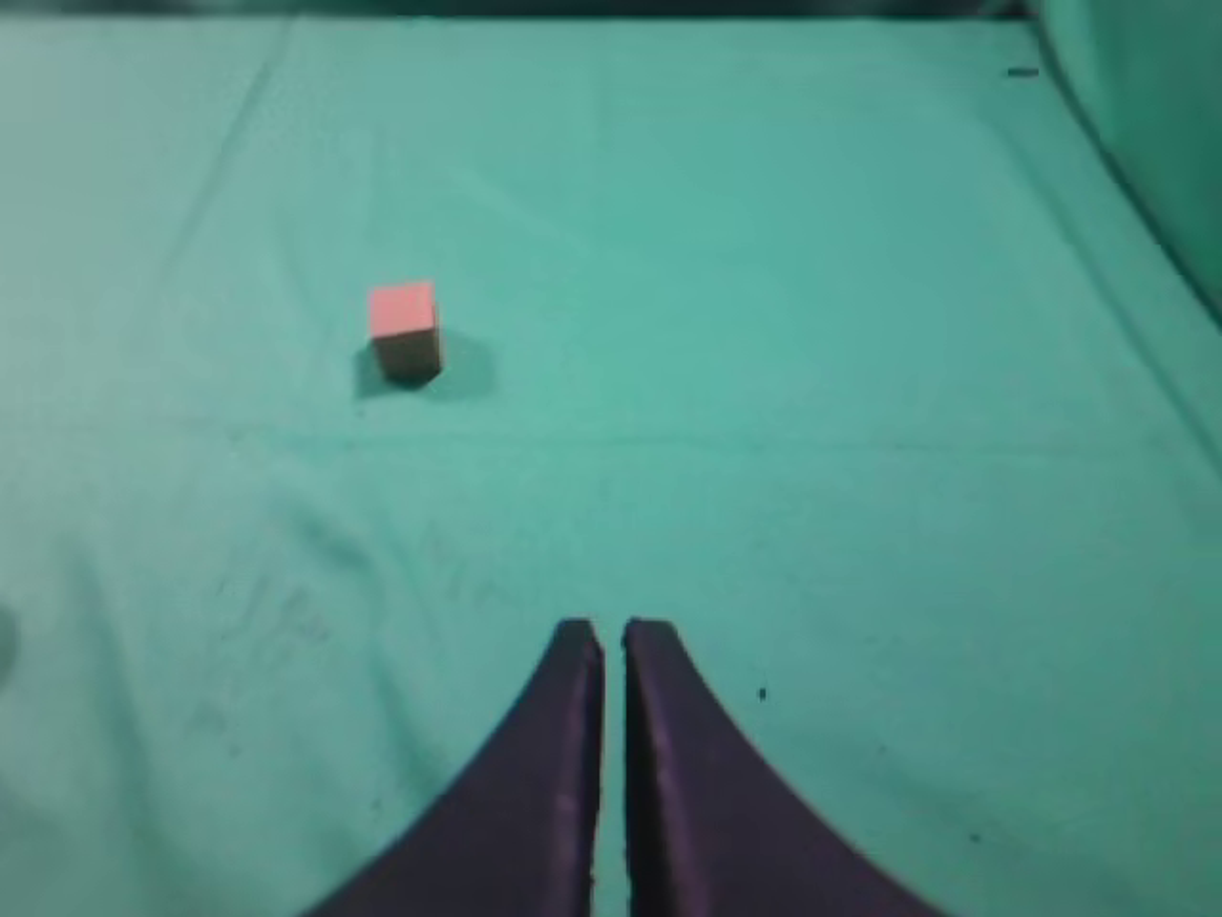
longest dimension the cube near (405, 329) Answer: 5.3 cm
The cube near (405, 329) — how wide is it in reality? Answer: 3.4 cm
